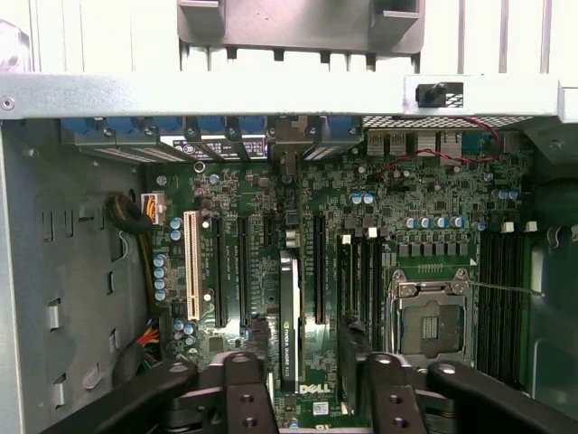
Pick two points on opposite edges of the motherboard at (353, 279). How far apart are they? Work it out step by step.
Physical size: about 27.2 cm
Endpoints: (156, 299), (480, 267)
Size in pixels = sqrt((480 - 156)^2 + (299 - 267)^2) = 326 px
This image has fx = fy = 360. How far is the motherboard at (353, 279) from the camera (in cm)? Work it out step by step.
Depth = focal length * physical size / size in pixels = 360 * 27.2 / 326 = 30.0 cm
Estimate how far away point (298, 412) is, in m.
0.305
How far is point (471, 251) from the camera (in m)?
0.303
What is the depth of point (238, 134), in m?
0.177
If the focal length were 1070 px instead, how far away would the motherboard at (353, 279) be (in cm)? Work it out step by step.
Depth = focal length * physical size / size in pixels = 1070 * 27.2 / 326 = 89.3 cm
